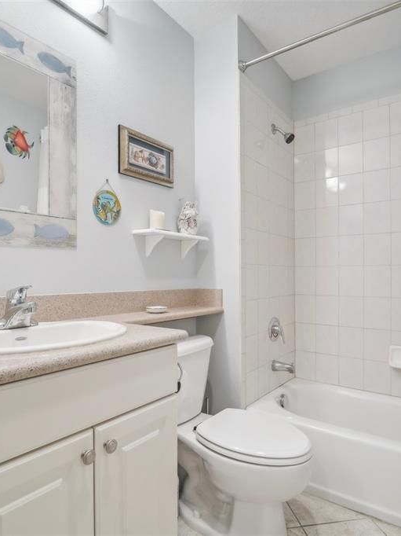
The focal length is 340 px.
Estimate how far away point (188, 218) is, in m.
1.818
